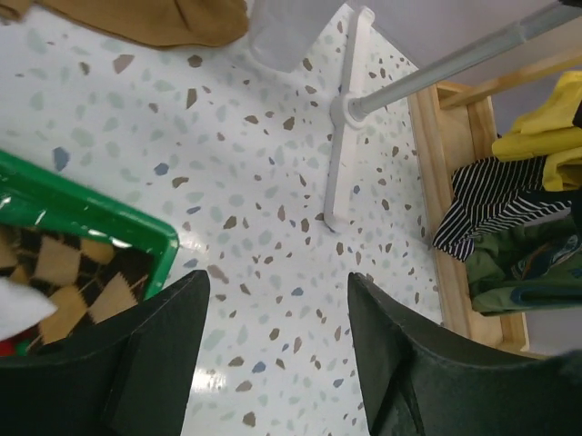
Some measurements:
Quick one: depth of the green tray at (39, 199), in cm?
Answer: Its depth is about 29.0 centimetres.
Checking alignment with the green tray at (39, 199): does the arm go left or right?
Answer: I'd say left.
